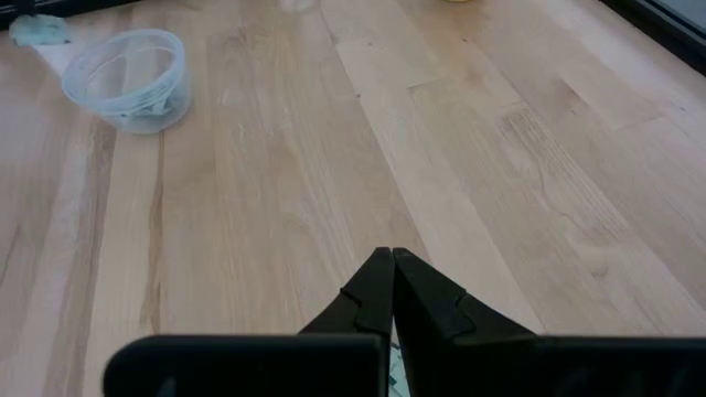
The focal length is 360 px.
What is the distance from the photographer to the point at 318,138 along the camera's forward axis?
0.312 meters

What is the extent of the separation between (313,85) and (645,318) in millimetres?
315

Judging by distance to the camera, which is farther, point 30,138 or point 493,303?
point 30,138

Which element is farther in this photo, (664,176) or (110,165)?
(110,165)

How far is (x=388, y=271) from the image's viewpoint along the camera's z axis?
0.086m

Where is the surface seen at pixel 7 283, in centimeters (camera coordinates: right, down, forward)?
(-25.3, 6.1, 25.8)

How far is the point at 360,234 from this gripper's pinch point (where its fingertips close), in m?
0.148

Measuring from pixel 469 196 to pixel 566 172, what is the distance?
7.8 cm

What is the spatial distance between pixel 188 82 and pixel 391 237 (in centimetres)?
27.4

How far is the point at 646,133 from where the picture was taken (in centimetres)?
28.3

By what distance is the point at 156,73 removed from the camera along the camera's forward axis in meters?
0.382

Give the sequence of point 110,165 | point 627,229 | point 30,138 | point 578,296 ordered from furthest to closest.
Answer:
point 30,138, point 110,165, point 627,229, point 578,296

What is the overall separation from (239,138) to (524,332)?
0.302 meters

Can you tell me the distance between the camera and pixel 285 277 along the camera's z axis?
0.798ft

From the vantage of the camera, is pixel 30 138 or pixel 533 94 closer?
pixel 533 94

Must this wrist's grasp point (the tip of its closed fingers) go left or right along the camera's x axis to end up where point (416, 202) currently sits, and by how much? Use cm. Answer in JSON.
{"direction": "right", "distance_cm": 3.6}

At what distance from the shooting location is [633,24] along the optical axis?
14.20 inches

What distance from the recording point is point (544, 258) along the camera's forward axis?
0.234m

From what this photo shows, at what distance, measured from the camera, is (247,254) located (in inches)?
10.06

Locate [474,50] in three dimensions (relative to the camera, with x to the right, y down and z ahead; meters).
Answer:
(0.123, -0.153, 0.362)

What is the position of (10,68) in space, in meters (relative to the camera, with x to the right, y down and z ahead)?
(-0.403, -0.154, 0.415)

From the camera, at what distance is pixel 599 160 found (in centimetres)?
27.3

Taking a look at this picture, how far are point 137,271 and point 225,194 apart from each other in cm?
8.3

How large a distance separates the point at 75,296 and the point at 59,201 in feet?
0.322

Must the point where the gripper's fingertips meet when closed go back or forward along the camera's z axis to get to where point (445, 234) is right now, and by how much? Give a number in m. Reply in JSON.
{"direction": "forward", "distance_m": 0.141}

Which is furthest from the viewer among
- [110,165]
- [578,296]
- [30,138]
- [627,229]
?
[30,138]

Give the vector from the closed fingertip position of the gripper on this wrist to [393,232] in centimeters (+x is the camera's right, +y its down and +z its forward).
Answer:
(1.7, 0.4, 14.6)
